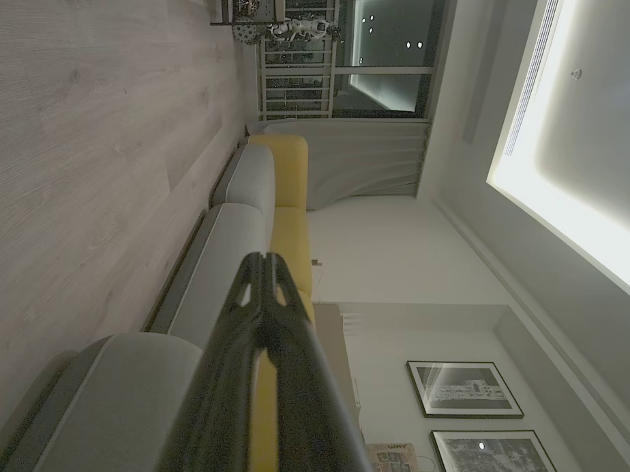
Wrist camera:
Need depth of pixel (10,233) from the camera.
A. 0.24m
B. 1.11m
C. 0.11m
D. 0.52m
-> D
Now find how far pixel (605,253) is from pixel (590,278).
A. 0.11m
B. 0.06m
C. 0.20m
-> C
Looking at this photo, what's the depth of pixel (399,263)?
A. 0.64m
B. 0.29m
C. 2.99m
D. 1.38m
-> C
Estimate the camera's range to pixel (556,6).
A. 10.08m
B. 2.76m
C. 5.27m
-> B
